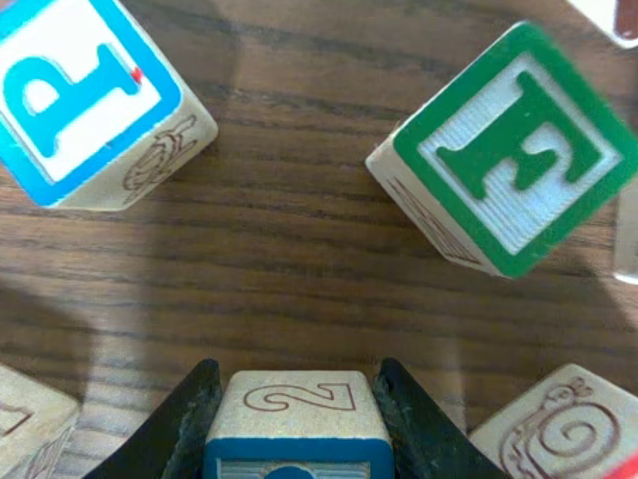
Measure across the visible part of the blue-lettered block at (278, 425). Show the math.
Physical size ≈ 2.7 cm
Edges: (213, 425), (383, 425)
Apparent size = 383 - 213 = 170 px
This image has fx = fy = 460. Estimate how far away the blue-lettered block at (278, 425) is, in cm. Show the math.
Distance from the camera = focal length · physical size / apparent size = 460 · 2.7 / 170 = 7.3 cm
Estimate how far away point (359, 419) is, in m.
0.07
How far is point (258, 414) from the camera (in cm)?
7.5
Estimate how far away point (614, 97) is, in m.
0.10
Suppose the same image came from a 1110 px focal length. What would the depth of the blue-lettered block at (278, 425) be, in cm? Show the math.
Distance from the camera = focal length · physical size / apparent size = 1110 · 2.7 / 170 = 17.6 cm
